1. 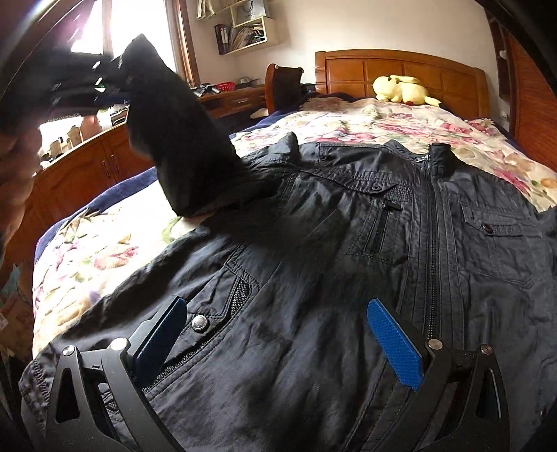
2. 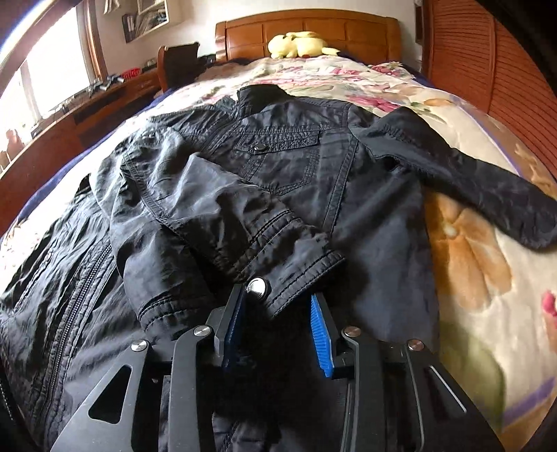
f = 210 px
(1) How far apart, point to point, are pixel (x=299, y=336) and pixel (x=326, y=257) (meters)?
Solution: Taking depth into account, pixel (x=299, y=336) and pixel (x=326, y=257) are 0.049 meters apart.
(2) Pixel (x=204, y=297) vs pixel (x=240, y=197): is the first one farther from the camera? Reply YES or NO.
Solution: NO.
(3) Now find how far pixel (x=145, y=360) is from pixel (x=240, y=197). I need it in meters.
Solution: Taking depth into account, pixel (x=240, y=197) and pixel (x=145, y=360) are 0.128 meters apart.
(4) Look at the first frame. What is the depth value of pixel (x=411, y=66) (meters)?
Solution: In camera coordinates, pixel (x=411, y=66) has a depth of 1.077 meters.
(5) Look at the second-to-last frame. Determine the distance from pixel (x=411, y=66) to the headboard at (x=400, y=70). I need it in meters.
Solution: The straight-line distance between pixel (x=411, y=66) and the headboard at (x=400, y=70) is 0.104 meters.
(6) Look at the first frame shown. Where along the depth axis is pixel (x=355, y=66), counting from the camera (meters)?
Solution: Pixel (x=355, y=66) appears at a camera distance of 1.314 meters.
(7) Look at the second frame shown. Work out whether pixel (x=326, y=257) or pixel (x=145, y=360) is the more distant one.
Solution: Of pixel (x=326, y=257) and pixel (x=145, y=360), the more distant from the viewpoint is pixel (x=326, y=257).
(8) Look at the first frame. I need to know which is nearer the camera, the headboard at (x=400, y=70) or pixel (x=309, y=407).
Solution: Of the headboard at (x=400, y=70) and pixel (x=309, y=407), nearest the camera position is pixel (x=309, y=407).
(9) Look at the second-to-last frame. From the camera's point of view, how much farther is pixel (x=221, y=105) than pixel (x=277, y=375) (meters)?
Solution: With pixel (x=277, y=375) set to zero depth, pixel (x=221, y=105) sits at 1.159 meters.
